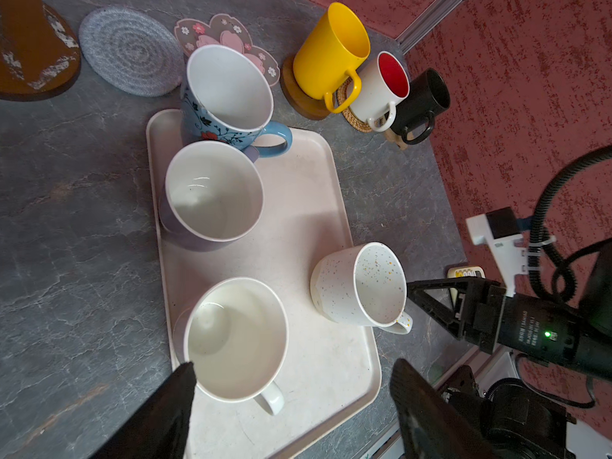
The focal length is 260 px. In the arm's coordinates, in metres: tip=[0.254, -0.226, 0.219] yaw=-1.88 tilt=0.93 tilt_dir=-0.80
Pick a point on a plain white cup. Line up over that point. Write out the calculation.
Plain white cup: at (231, 333)
Where the gripper would land: (184, 339)
Offset right in the picture ≈ 0.046 m
Offset up in the picture ≈ 0.004 m
Picture right, in the arm's axes = (cos(yaw), sin(yaw)) = (cos(-1.88), sin(-1.88)) = (-0.304, -0.953)
Picture up, in the arm's axes = (-sin(yaw), cos(yaw)) = (0.953, -0.304)
Move = offset right × picture right + offset up × picture up = 0.046 × (-0.304, -0.953) + 0.004 × (0.953, -0.304) = (-0.010, -0.045) m
Target = tip + move = (0.254, -0.226) + (-0.010, -0.045) = (0.244, -0.271) m
Distance to move = √((-0.010)² + (-0.045)²) = 0.046 m
Lined up before the move (within 0.02 m)? 0.046 ≥ 0.02, so no
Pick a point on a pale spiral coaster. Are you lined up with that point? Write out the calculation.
Pale spiral coaster: at (131, 51)
Where the gripper would land: (184, 339)
Offset right in the picture ≈ -0.095 m
Offset up in the picture ≈ 0.292 m
Picture right, in the arm's axes = (cos(yaw), sin(yaw)) = (cos(-1.88), sin(-1.88)) = (-0.304, -0.953)
Picture up, in the arm's axes = (-sin(yaw), cos(yaw)) = (0.953, -0.304)
Move = offset right × picture right + offset up × picture up = -0.095 × (-0.304, -0.953) + 0.292 × (0.953, -0.304) = (0.307, 0.002) m
Target = tip + move = (0.254, -0.226) + (0.307, 0.002) = (0.561, -0.224) m
Distance to move = √(0.307² + 0.002²) = 0.307 m
Lined up (within 0.02 m)? 0.307 ≥ 0.02, so no
